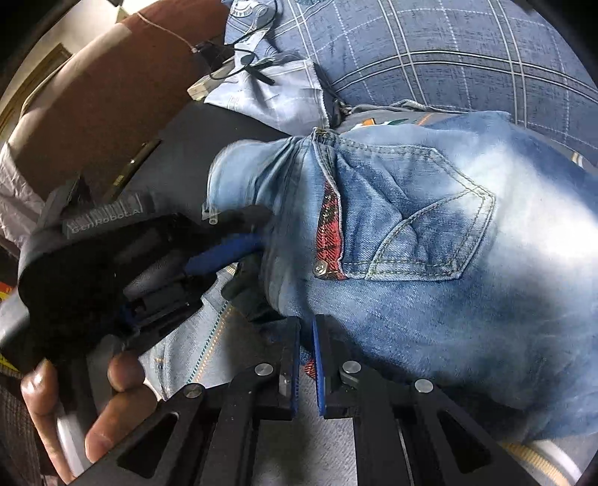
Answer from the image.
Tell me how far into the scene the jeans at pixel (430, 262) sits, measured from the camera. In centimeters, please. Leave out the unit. 11.0
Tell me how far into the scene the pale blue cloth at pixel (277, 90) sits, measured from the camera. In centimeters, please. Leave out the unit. 27.2
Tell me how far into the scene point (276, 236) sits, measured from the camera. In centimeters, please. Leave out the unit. 14.4
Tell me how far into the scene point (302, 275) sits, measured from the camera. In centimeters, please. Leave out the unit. 13.5
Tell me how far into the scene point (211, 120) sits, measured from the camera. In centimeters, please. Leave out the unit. 28.5
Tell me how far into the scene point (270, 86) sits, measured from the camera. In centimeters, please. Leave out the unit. 27.2
